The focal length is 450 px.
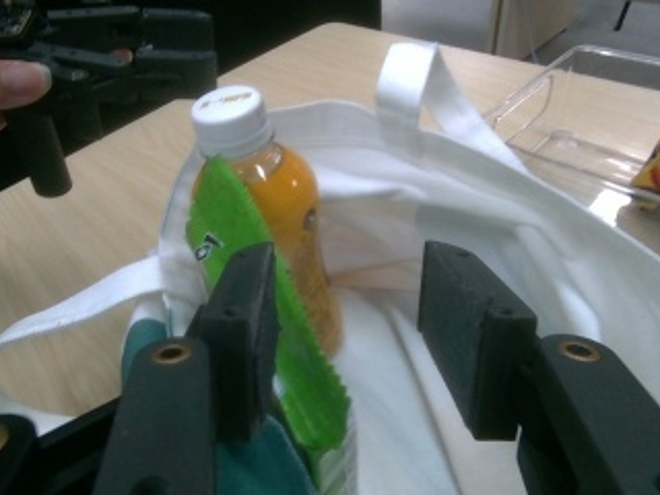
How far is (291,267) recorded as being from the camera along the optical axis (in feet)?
0.692

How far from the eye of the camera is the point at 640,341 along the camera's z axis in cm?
17.9

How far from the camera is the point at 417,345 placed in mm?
272

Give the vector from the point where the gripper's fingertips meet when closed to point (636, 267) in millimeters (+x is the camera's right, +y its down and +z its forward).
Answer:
(114, 1, 64)

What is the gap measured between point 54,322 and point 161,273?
58 millimetres

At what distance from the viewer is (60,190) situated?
27.6cm

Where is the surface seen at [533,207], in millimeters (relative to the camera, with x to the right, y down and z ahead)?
(94, -19, 213)

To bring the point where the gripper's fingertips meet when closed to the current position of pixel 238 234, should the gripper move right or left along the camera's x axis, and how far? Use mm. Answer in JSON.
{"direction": "left", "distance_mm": 35}

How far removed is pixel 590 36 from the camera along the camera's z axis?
1.859 meters

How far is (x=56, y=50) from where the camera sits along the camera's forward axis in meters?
0.215

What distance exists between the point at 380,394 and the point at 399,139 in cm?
14.3

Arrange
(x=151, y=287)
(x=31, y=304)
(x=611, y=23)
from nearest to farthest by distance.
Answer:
(x=151, y=287)
(x=31, y=304)
(x=611, y=23)

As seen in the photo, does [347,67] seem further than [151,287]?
Yes

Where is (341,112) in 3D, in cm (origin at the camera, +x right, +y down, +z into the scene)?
(0.6, -7.8, 26.0)

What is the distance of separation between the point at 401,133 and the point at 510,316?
0.590 ft

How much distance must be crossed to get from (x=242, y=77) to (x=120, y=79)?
1.273ft

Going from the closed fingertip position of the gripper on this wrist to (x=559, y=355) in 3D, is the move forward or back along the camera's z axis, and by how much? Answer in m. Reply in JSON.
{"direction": "back", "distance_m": 0.044}

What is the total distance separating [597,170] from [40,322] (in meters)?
0.404

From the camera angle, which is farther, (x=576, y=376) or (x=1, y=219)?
(x=1, y=219)

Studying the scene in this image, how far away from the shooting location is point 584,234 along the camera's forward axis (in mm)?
191

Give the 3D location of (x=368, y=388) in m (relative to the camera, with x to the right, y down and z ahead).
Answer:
(0.022, 0.082, 0.261)

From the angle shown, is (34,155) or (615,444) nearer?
(615,444)

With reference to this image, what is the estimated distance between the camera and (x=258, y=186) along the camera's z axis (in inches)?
7.37

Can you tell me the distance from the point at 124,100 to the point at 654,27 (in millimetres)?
2272

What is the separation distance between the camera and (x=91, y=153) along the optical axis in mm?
486

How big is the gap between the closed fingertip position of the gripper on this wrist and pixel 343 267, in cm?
18.4

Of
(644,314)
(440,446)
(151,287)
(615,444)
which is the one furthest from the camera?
(440,446)
